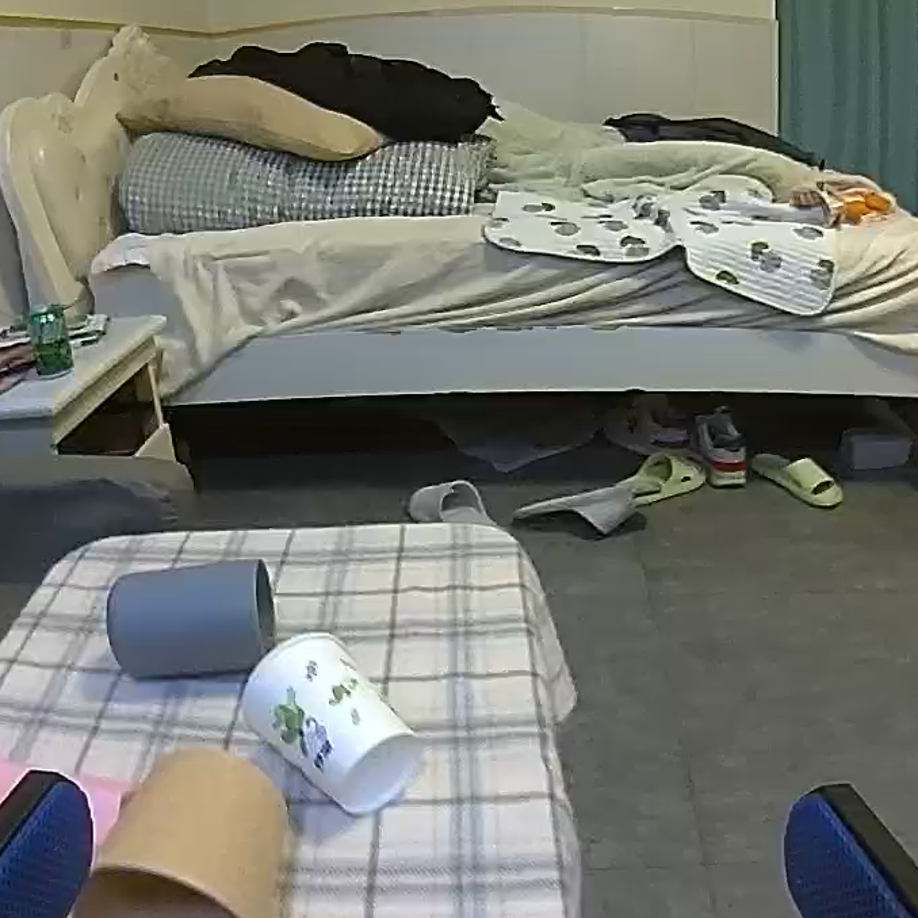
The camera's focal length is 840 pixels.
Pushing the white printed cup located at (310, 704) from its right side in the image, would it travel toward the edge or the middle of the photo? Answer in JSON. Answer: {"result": "the edge"}
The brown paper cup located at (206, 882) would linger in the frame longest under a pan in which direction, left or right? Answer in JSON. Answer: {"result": "left"}
